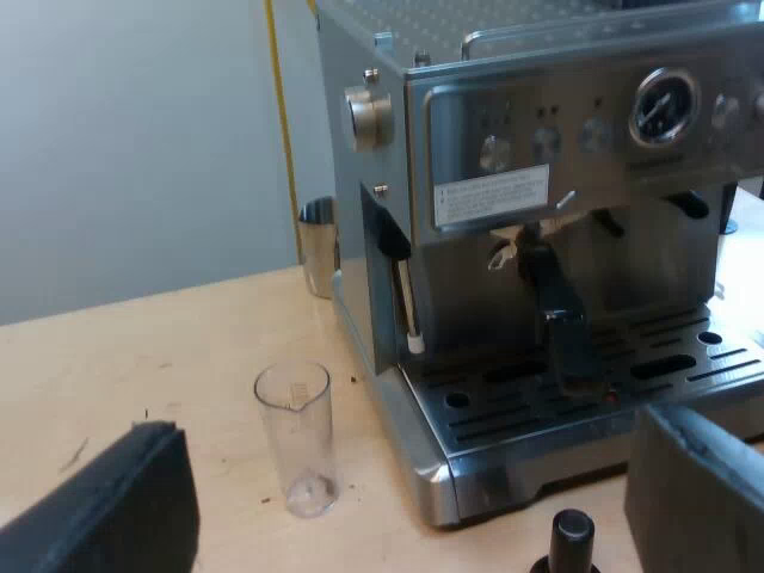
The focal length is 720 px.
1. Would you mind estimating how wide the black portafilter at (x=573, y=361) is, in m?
0.026 meters
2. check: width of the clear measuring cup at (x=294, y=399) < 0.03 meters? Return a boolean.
false
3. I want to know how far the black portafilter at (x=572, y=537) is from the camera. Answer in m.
0.428 meters
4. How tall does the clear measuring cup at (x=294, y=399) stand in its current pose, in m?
0.114 meters
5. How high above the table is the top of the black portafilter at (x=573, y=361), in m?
0.199 meters
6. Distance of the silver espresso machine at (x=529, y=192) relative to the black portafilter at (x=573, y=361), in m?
0.104 meters
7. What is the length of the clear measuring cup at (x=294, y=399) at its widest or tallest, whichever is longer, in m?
0.116 meters
